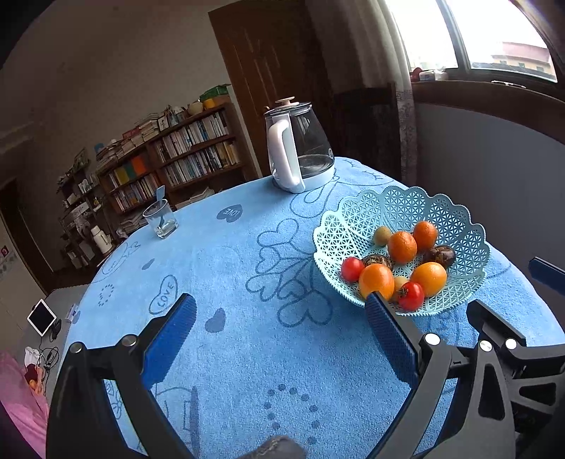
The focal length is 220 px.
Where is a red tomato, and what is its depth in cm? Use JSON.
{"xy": [352, 267], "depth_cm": 22.2}
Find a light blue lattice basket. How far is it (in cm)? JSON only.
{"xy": [344, 233], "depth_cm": 28.5}
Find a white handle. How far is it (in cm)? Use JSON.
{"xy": [275, 144], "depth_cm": 36.6}
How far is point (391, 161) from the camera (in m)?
1.02
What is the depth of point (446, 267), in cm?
19.2
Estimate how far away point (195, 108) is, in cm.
144.6
